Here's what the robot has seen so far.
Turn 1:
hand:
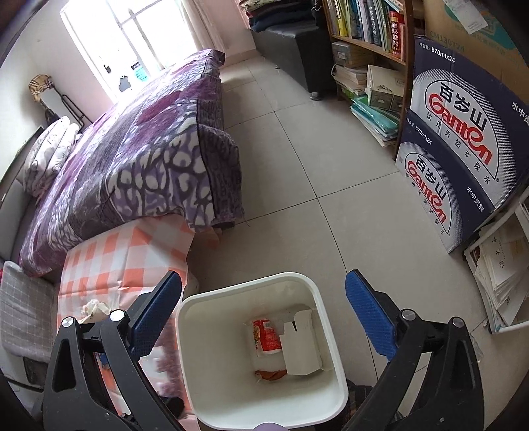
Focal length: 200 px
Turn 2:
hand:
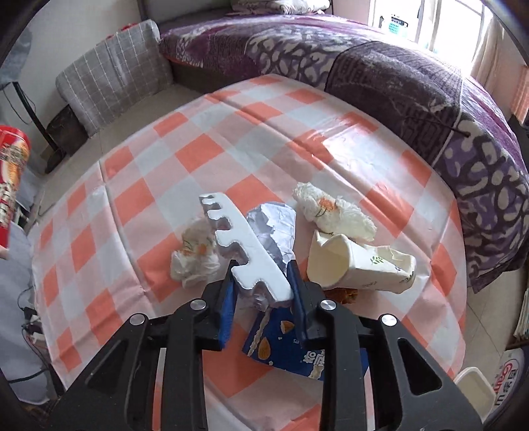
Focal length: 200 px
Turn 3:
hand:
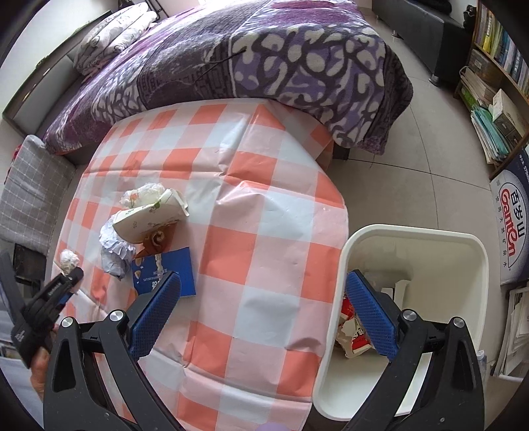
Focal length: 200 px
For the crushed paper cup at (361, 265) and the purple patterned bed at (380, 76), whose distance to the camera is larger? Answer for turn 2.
the purple patterned bed
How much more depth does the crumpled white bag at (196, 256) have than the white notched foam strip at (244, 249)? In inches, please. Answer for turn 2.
1.8 inches
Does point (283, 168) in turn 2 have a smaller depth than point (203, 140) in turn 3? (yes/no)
yes
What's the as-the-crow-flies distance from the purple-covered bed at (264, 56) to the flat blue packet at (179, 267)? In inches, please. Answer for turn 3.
13.8 inches
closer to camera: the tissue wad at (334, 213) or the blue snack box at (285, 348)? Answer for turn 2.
the blue snack box
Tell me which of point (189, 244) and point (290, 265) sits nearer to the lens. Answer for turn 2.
point (290, 265)
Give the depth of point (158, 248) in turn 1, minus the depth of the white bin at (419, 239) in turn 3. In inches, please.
8.6 inches
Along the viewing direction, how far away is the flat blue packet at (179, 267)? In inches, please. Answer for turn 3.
8.1 inches
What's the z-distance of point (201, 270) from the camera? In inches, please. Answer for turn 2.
6.3 inches
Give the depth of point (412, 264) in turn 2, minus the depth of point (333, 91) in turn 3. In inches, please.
-5.9 inches
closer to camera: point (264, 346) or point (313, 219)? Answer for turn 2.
point (264, 346)
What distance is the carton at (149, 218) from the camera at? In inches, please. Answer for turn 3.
7.5 inches
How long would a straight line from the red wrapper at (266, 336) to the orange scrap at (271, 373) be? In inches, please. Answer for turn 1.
4.1 inches
